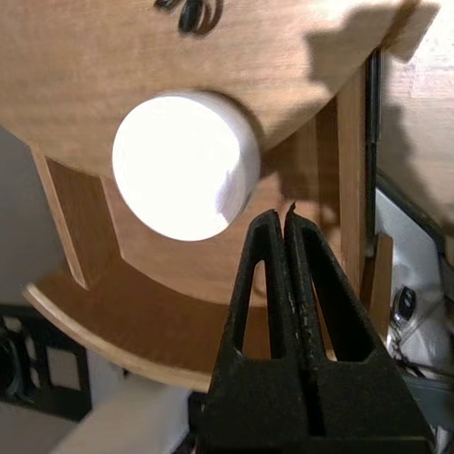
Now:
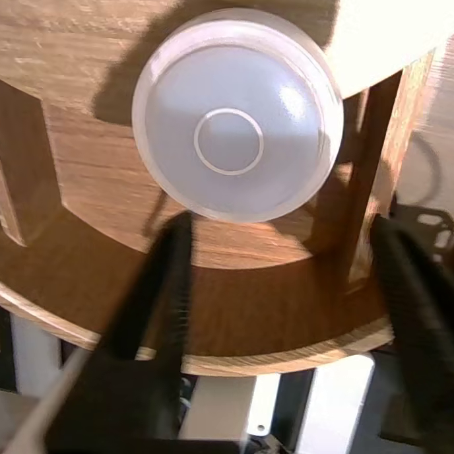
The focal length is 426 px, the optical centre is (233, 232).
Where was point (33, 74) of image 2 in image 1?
[75, 155]
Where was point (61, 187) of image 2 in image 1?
[119, 243]
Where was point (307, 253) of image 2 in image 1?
hidden
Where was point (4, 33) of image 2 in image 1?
[55, 130]
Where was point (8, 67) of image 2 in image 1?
[59, 152]
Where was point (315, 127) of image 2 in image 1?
[222, 162]
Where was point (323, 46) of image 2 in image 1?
[252, 108]
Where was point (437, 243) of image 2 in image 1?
out of view
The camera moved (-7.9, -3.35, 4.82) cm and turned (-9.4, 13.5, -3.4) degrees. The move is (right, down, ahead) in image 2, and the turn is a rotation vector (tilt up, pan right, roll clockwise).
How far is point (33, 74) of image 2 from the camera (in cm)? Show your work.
In image 1: (75, 155)
Lens distortion: small
Without the rotation = (75, 155) rotated by (9.4, -13.5, 3.4) degrees = (-57, 49)
Disparity in x = -57 − 33 = -90 px
Pixels from centre = -57 − 233 = -290 px
Depth = (focal length × move right − pixels from centre × move ahead) ÷ disparity = (426 × (-7.9) − (-290) × 4.82) ÷ (-90) = (-3365.4 − (-1397.8)) ÷ (-90) = -1967.6 ÷ (-90) = 21.9 cm
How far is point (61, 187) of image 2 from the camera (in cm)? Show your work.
In image 1: (119, 243)
Lens distortion: small
Without the rotation = (119, 243) rotated by (9.4, -13.5, 3.4) degrees = (1, 159)
Disparity in x = 1 − 61 = -60 px
Pixels from centre = 1 − 233 = -232 px
Depth = (focal length × move right − pixels from centre × move ahead) ÷ disparity = (426 × (-7.9) − (-232) × 4.82) ÷ (-60) = (-3365.4 − (-1118.24)) ÷ (-60) = -2247.16 ÷ (-60) = 37.5 cm
